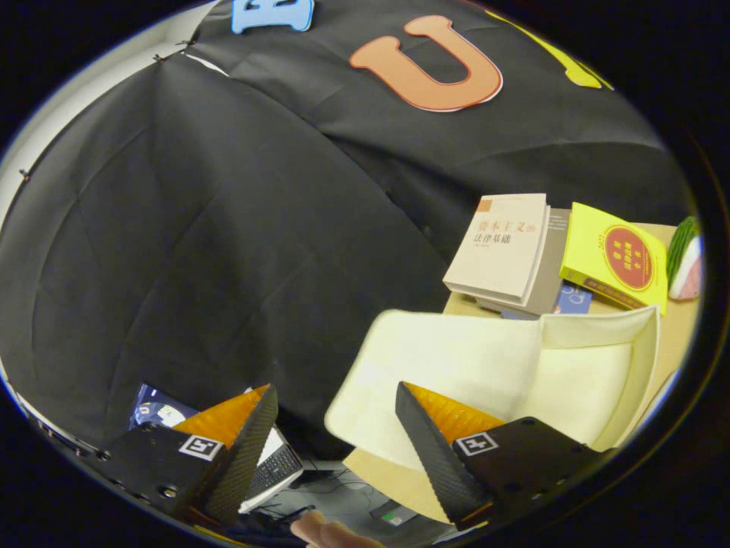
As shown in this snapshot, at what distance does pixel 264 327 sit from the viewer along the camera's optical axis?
0.63m

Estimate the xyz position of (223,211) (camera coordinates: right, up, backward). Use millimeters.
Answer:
(-354, 185, -528)

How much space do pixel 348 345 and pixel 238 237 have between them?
528mm

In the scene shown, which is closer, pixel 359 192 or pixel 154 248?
pixel 154 248

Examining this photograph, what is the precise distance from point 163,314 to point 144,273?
0.432ft

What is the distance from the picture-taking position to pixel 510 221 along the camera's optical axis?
1.435ft

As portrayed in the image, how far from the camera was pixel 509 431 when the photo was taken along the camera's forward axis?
0.214 feet

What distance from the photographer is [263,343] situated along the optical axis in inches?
24.77

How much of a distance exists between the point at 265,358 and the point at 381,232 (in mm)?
587

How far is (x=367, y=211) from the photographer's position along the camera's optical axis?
0.78m

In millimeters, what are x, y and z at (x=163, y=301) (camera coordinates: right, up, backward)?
(-501, -77, -455)

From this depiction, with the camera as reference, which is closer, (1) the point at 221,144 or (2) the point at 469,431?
(2) the point at 469,431

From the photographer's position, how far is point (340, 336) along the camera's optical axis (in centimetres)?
77.5

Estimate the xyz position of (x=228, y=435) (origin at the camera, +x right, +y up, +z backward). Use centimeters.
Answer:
(-5.5, -7.9, -6.8)

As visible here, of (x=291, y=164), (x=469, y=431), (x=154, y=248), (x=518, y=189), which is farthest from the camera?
(x=291, y=164)

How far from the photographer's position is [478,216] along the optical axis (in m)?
0.51

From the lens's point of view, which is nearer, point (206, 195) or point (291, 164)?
point (206, 195)

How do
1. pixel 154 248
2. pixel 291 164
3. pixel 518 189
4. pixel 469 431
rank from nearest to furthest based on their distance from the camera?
1. pixel 469 431
2. pixel 154 248
3. pixel 518 189
4. pixel 291 164

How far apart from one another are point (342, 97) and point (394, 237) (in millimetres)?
563

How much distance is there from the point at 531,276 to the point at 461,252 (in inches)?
6.73

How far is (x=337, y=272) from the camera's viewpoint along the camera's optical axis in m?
0.74

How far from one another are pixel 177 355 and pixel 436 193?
939mm

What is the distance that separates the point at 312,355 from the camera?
0.73 m
